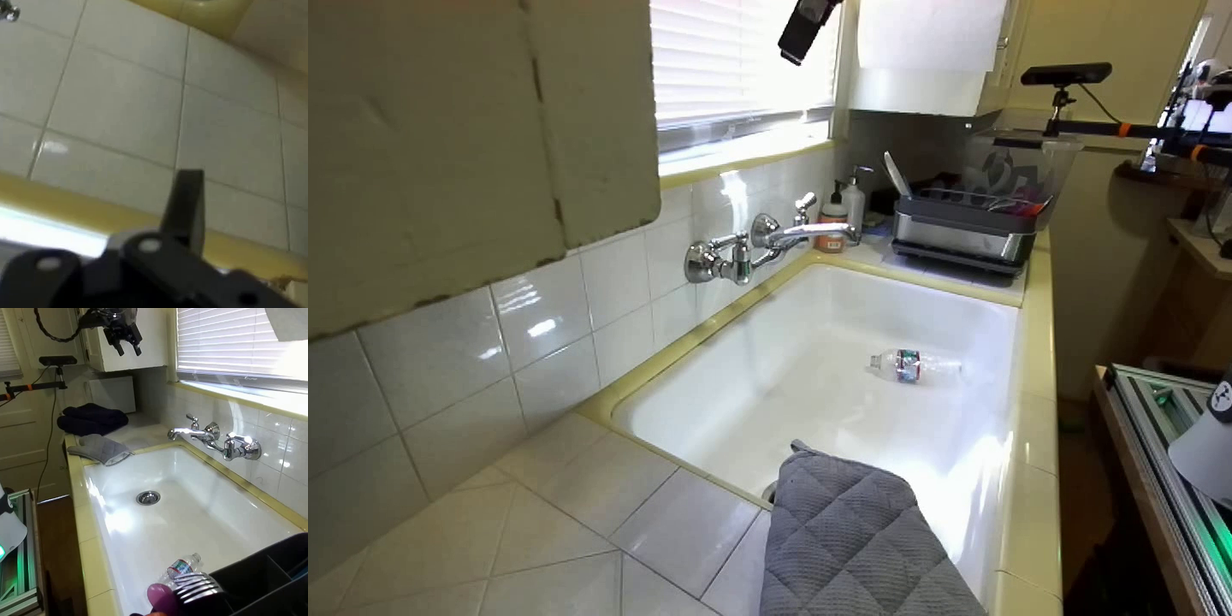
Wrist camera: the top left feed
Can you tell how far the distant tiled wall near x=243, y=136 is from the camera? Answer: 53.5cm
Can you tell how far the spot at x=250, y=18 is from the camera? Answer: 59.4cm
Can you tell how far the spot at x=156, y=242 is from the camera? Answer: 11.9cm
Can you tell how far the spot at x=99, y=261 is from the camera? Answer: 12.4cm
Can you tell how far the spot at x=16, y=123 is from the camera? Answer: 44.9cm
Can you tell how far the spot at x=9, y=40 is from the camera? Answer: 49.8cm
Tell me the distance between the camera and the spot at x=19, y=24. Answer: 51.2cm
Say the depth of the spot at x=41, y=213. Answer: 41.7cm
